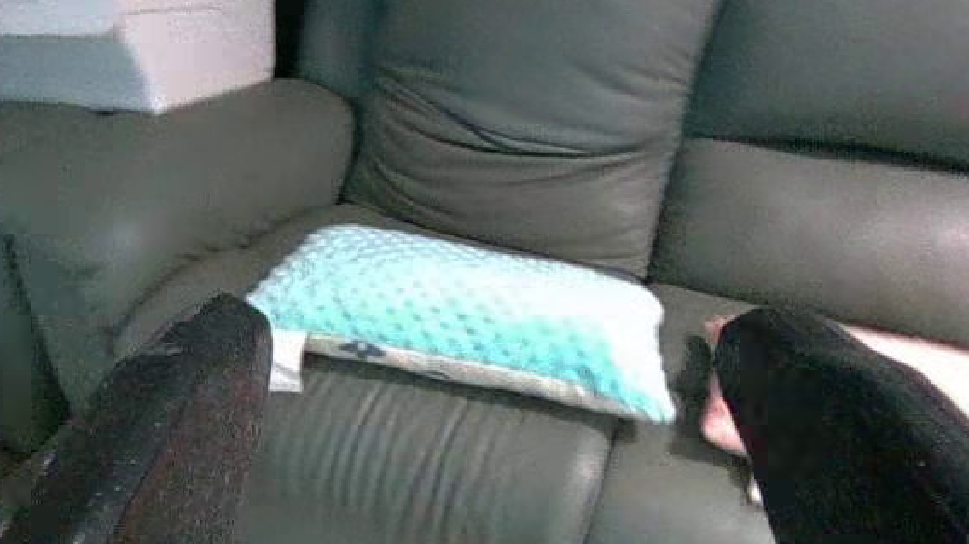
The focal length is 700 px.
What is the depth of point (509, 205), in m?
1.064
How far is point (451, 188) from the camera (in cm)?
108.1
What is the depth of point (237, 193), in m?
0.946
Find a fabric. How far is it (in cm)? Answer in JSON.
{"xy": [458, 312], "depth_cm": 71.6}
